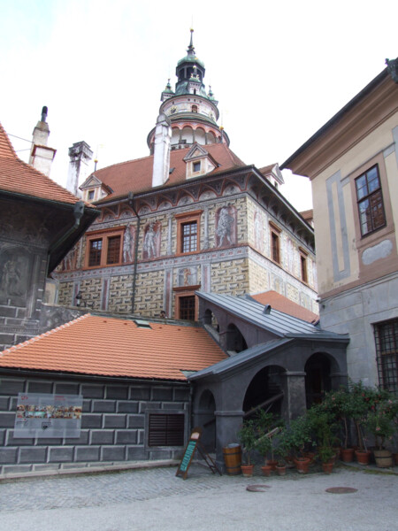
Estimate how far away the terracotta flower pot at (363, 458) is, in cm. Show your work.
Edge pixels: (355, 457), (370, 457)
True size ≈ 26.9 cm
Apparent size = 370 - 355 = 15 px
Focal length ≈ 460 px
Depth = focal length * true size / apparent size = 460 * 26.9 / 15 = 824.9 cm
